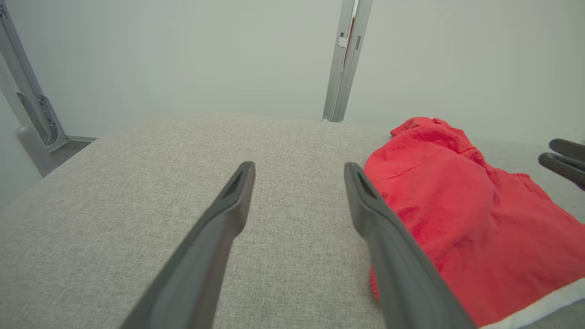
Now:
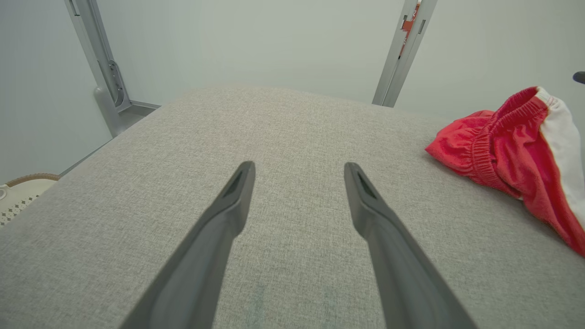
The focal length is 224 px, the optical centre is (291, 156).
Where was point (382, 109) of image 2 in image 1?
[325, 125]
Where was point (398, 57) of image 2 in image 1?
[341, 73]
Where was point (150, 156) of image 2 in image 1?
[61, 209]
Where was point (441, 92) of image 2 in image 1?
[384, 102]
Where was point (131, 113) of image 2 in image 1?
[67, 149]
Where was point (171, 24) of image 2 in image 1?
[105, 53]
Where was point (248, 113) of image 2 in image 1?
[182, 145]
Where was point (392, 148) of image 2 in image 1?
[332, 167]
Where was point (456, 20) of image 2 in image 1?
[387, 35]
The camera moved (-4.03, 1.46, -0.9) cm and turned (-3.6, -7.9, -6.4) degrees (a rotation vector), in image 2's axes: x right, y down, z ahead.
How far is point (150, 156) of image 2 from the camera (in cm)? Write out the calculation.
Same point in image 1: (61, 209)
Lens distortion: too large to triangulate
Depth ≈ 25.5 cm
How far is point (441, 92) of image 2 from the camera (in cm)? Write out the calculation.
Same point in image 1: (384, 102)
Lens distortion: small
Without the rotation = (384, 102) rotated by (3.6, 7.9, 6.4) degrees = (432, 96)
Disparity in x = 432 - 441 = -9 px, too small to triangulate
Depth ≈ 66.4 cm
